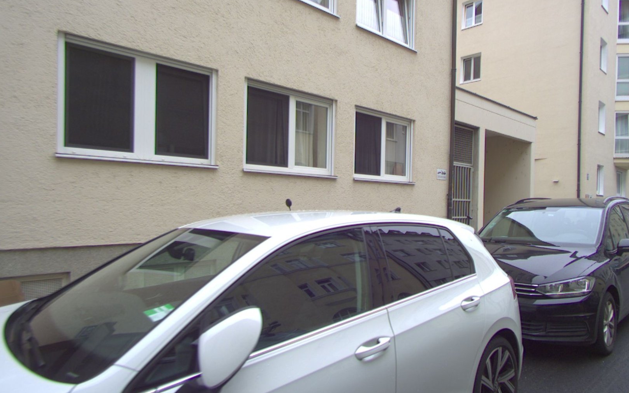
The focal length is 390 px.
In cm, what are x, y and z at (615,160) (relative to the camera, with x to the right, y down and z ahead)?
(1478, -170, 1837)

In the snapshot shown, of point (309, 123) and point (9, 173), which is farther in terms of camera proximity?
point (309, 123)

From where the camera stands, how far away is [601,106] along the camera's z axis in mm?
16781

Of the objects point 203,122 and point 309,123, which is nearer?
point 203,122

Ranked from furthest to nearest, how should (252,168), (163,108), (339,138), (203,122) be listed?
(339,138) → (252,168) → (203,122) → (163,108)

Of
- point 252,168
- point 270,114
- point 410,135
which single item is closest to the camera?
point 252,168

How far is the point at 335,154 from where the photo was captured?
6925 millimetres

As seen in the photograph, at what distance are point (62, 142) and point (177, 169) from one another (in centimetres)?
126

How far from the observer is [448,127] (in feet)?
29.9

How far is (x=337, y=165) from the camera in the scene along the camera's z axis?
6.93 m

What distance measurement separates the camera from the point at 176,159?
17.3 feet

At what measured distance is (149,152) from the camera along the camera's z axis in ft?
16.6

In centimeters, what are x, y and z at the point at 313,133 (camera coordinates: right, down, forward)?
(-1, -113, 721)

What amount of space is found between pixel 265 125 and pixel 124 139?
7.14 feet

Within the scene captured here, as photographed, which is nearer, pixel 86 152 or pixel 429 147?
pixel 86 152

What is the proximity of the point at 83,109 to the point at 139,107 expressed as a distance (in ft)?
1.99

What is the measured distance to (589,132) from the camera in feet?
51.9

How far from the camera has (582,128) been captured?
51.9 ft

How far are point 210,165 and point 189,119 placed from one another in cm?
65

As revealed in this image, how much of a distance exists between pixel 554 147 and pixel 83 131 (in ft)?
59.1

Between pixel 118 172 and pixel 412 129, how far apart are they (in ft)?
19.1

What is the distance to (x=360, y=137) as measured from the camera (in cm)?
757

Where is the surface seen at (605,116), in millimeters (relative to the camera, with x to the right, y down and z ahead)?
(13666, -3646, 17672)
